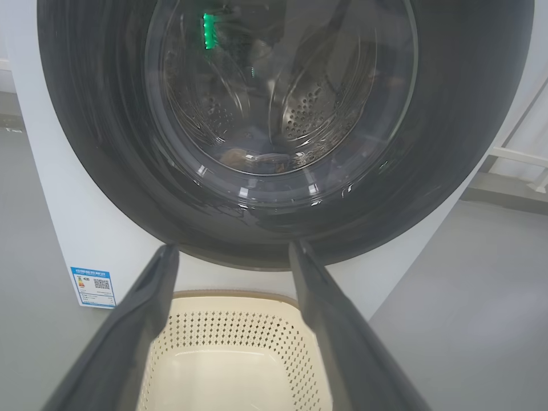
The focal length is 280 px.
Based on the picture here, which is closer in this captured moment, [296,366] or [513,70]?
[513,70]

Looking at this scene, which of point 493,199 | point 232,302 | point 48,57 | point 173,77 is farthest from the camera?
point 493,199

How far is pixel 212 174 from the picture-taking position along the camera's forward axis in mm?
354

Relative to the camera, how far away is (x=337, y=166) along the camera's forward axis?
0.363 metres

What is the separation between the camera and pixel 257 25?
0.265 meters

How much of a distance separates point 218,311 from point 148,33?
0.409 m

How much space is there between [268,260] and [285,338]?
0.204m

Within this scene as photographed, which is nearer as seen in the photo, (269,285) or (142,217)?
(142,217)

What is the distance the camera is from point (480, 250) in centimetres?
95.0

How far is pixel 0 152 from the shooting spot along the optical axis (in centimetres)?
71.6

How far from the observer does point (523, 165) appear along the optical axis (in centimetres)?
138.5

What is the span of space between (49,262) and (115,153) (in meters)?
0.444

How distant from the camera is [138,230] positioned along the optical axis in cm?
38.1

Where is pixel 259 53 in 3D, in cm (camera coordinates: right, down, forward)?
(-1.5, -15.7, 28.3)

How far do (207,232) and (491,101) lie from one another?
336mm

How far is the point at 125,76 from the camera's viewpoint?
0.867 ft

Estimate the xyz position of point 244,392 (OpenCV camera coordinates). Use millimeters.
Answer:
(-49, 314, 466)

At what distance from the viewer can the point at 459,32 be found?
25.8 centimetres

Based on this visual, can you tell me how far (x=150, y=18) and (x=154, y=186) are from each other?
6.85 inches

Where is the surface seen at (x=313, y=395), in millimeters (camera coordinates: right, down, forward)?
(58, 286, 427)

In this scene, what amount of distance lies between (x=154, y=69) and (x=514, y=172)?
1.697 m

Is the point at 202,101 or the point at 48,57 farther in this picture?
the point at 202,101

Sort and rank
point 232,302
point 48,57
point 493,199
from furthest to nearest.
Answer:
point 493,199 > point 232,302 > point 48,57
